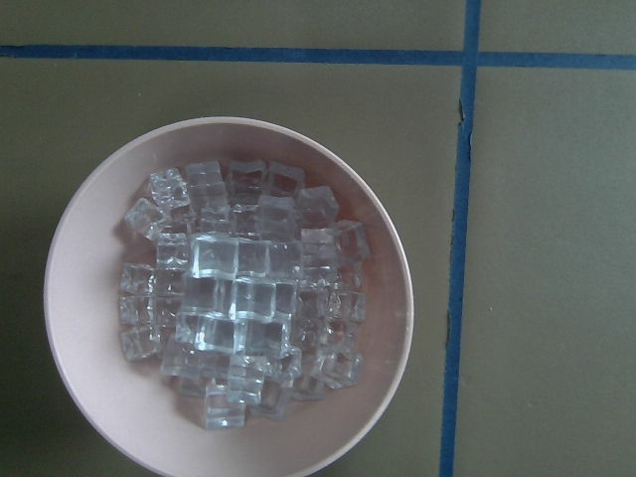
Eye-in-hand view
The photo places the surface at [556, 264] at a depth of 33 cm.
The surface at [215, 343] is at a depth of 29 cm.
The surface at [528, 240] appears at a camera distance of 33 cm.
